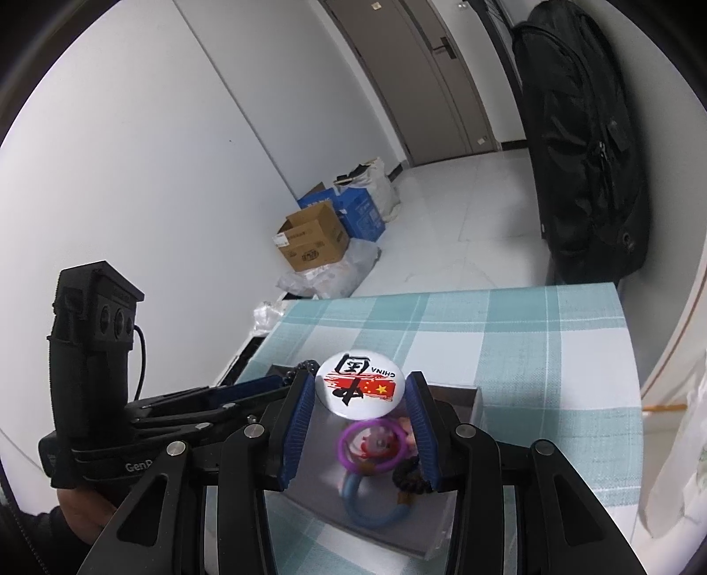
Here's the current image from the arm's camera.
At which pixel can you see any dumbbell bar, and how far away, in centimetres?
I can't find the dumbbell bar in this picture.

What's the camera's distance to the round white badge at x=359, y=385? (in centimetres) Reply in plain English.
Looking through the camera, the round white badge at x=359, y=385 is about 12.0 centimetres away.

